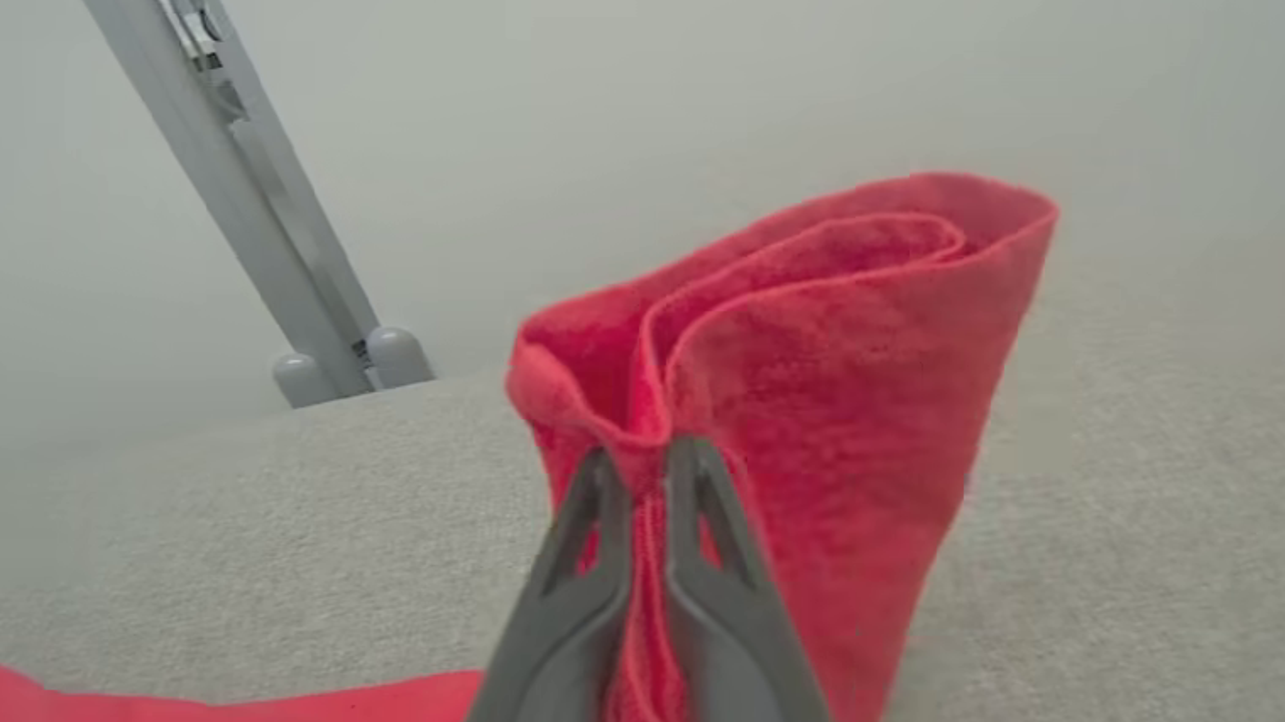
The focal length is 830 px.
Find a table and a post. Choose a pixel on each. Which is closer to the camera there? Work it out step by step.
Table: at (1248, 562), depth: about 21.0 cm
Post: at (149, 22), depth: about 50.5 cm
Compare the depths: 21.0 < 50.5
Closer to the camera: table
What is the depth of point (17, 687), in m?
0.227
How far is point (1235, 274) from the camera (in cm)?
30.8
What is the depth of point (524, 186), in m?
0.579
